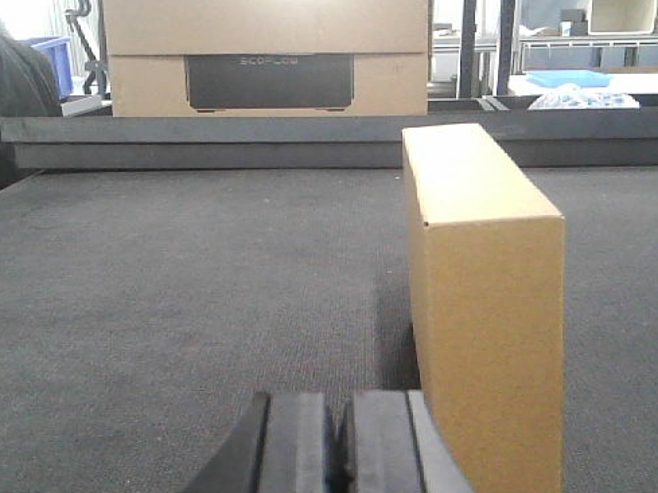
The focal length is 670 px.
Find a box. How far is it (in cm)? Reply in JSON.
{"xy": [213, 36], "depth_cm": 92.6}
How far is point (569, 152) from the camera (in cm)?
93.7
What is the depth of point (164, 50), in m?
0.933
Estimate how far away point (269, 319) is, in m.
0.505
